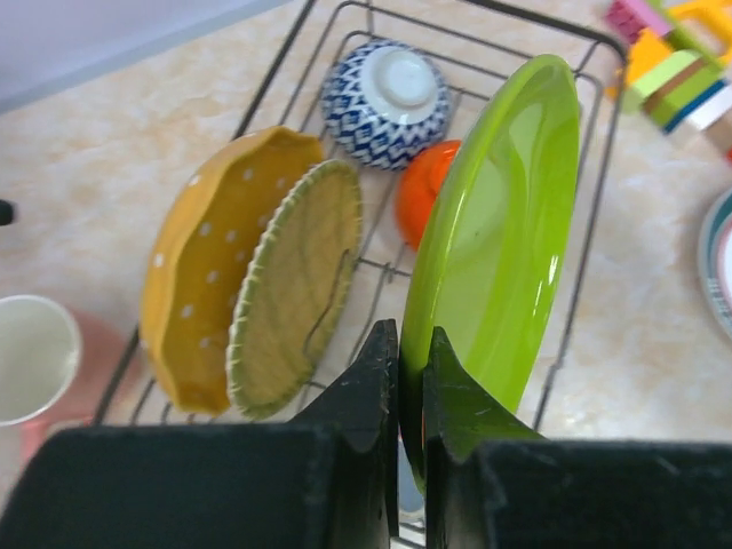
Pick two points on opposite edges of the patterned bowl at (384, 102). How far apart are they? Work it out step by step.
True span ≈ 9.8 cm
Opposite edges: (344, 147), (429, 62)
Span in the image = √((429 - 344)² + (147 - 62)²) = 120 px
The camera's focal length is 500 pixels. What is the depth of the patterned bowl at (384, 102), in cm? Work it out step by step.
Distance from the camera = focal length × true span / span in the image = 500 × 9.8 / 120 = 40.8 cm
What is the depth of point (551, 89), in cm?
16.5
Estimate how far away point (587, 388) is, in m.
0.415
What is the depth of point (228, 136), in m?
0.471
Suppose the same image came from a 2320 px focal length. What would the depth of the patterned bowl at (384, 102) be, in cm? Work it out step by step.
Distance from the camera = focal length × true span / span in the image = 2320 × 9.8 / 120 = 189.5 cm
